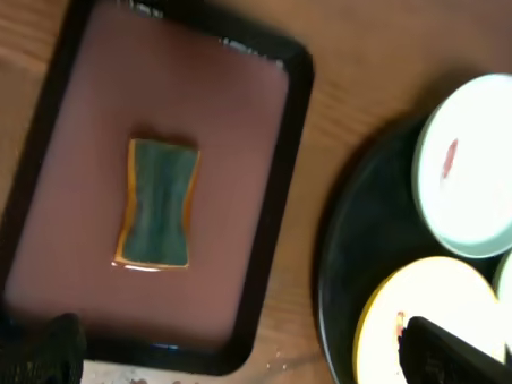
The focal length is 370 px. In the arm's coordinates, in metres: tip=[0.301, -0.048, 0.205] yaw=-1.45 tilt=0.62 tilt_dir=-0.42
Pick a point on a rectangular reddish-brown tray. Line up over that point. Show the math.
Rectangular reddish-brown tray: pixel (59, 170)
Where the gripper would land: (153, 265)
Error right in the picture: about -0.067 m
Error up in the picture: about 0.069 m
Picture right, in the arm's axes = (cos(yaw), sin(yaw)) = (cos(-1.45), sin(-1.45)) = (0.121, -0.993)
Picture up, in the arm's axes = (-sin(yaw), cos(yaw)) = (0.993, 0.121)
Move = error right * picture right + error up * picture up = -0.067 * (0.121, -0.993) + 0.069 * (0.993, 0.121) = (0.060, 0.075) m
Goal = tip + move = (0.301, -0.048) + (0.060, 0.075) = (0.361, 0.027) m
Distance to move = sqrt(0.060^2 + 0.075^2) = 0.096 m
Lined up before the move (within 0.02 m)? 0.096 >= 0.02, so no
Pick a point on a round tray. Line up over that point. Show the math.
Round tray: pixel (338, 272)
Where the gripper would land: (153, 265)
Error right in the picture: about 0.173 m
Error up in the picture: about -0.013 m
Picture right, in the arm's axes = (cos(yaw), sin(yaw)) = (cos(-1.45), sin(-1.45)) = (0.121, -0.993)
Picture up, in the arm's axes = (-sin(yaw), cos(yaw)) = (0.993, 0.121)
Move = error right * picture right + error up * picture up = 0.173 * (0.121, -0.993) + (-0.013) * (0.993, 0.121) = (0.008, -0.173) m
Goal = tip + move = (0.301, -0.048) + (0.008, -0.173) = (0.309, -0.221) m
Distance to move = sqrt(0.008^2 + (-0.173)^2) = 0.173 m
Lined up before the move (within 0.02 m)? 0.173 >= 0.02, so no
